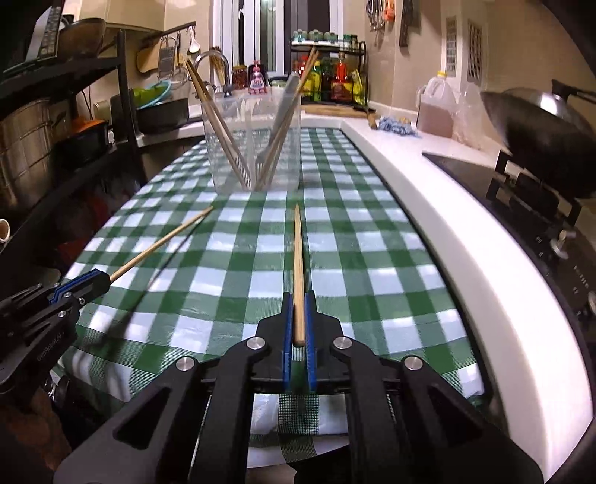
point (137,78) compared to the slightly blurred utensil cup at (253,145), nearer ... The slightly blurred utensil cup at (253,145)
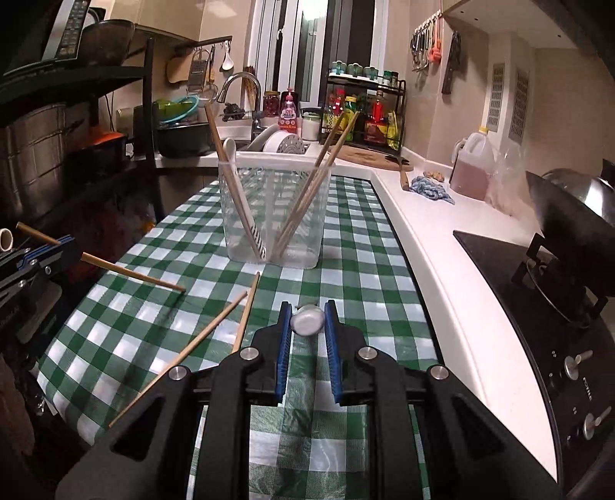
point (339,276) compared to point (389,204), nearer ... Point (339,276)
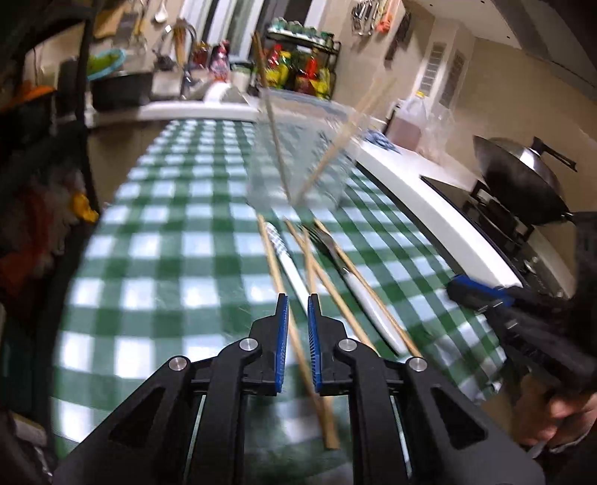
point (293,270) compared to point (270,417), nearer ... Point (270,417)
